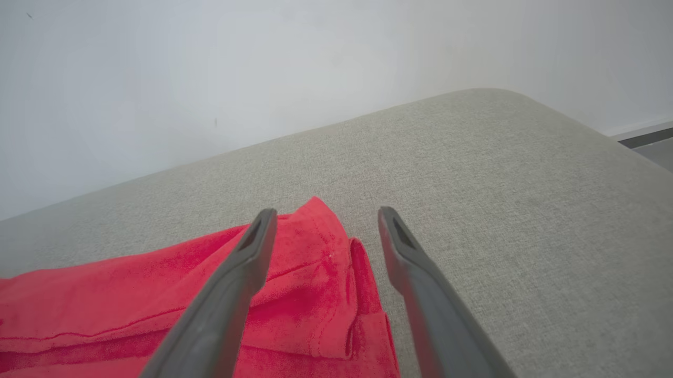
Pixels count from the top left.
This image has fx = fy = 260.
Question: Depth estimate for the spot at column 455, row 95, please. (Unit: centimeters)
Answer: 35.2

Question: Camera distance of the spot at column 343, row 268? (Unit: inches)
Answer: 6.1

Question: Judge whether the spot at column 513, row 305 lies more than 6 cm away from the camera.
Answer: Yes

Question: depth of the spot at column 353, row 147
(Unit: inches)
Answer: 11.3

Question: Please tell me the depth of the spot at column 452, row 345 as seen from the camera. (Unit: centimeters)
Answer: 5.7

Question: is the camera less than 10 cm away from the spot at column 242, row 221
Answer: No

